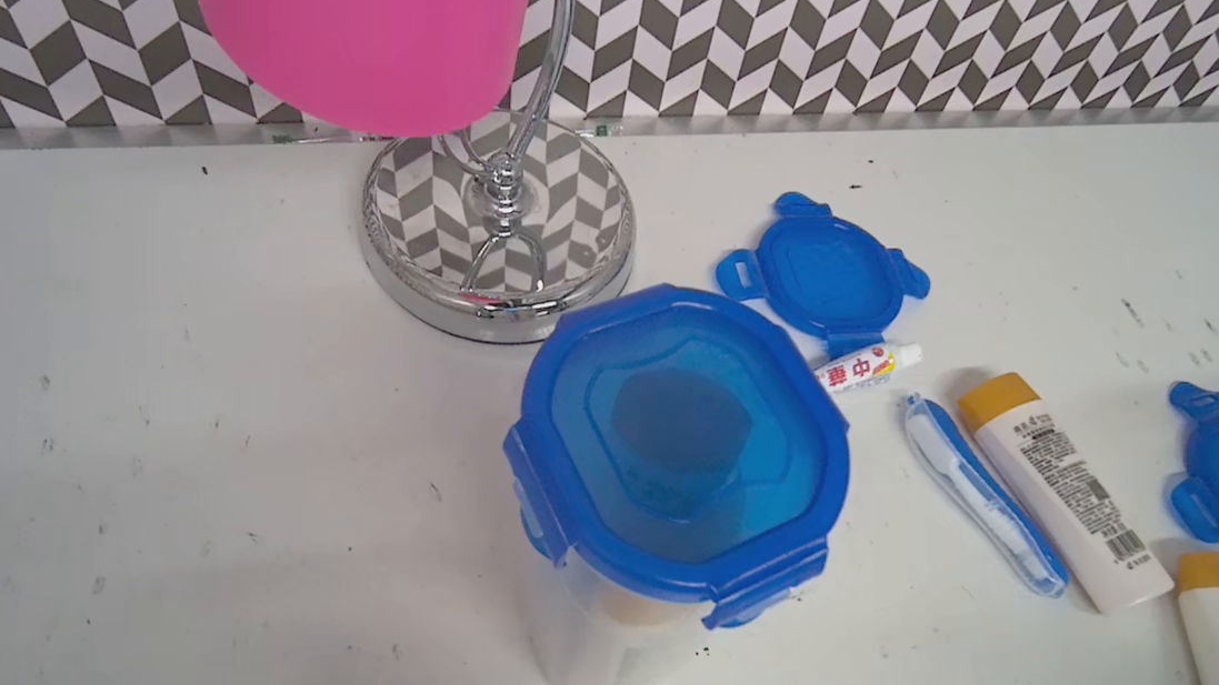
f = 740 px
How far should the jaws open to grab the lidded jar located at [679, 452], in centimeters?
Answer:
about 8.7 cm
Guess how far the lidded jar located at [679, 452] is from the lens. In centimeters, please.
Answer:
about 19.5 cm
